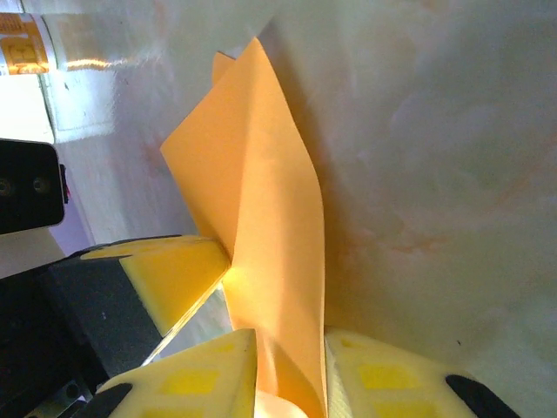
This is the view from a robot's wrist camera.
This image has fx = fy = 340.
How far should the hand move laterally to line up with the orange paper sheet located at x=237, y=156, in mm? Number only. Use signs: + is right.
-17

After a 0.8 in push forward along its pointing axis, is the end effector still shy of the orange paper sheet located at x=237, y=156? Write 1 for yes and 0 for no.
1

